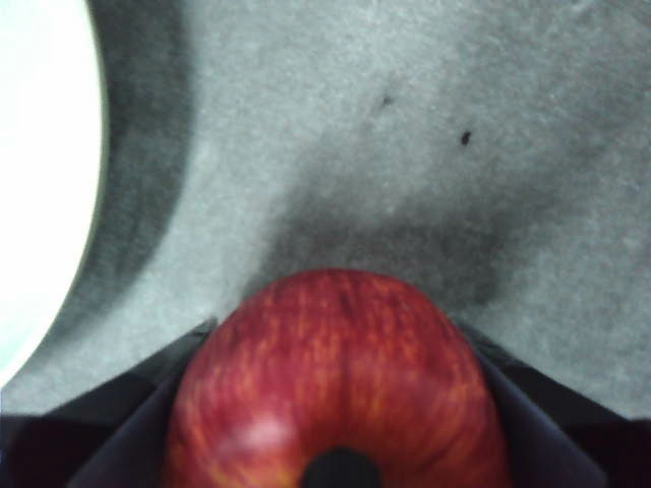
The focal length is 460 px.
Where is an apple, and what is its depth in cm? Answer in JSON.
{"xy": [338, 366], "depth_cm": 7.8}
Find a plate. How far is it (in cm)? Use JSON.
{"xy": [53, 104], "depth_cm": 13.2}
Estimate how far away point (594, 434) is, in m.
0.072
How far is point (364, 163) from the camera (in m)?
0.133
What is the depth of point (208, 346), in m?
0.091
